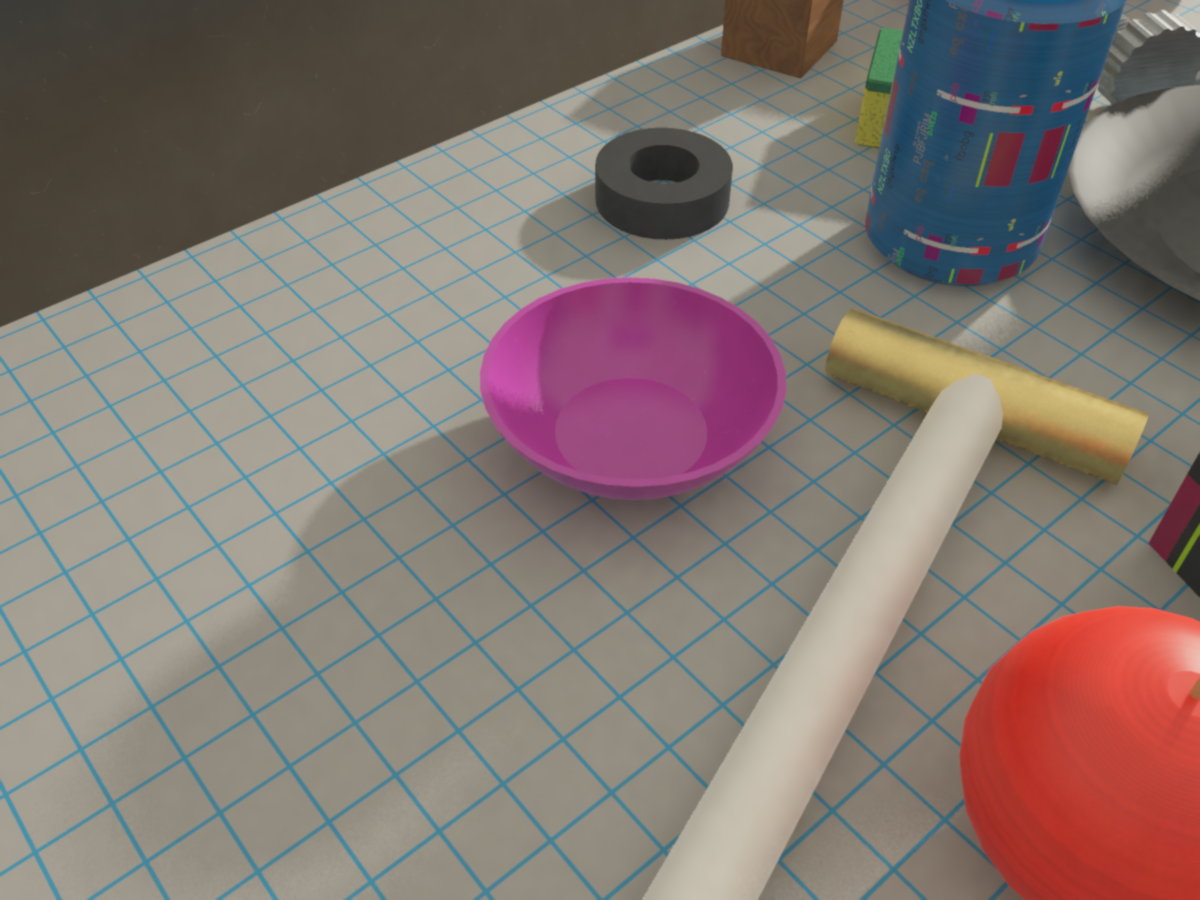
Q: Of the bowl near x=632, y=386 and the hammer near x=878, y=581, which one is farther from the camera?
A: The bowl is further away.
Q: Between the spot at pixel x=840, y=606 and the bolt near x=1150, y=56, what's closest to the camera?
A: Going with the spot at pixel x=840, y=606.
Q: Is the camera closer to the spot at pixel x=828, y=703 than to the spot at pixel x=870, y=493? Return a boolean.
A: true
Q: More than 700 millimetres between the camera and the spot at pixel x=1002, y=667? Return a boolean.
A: false
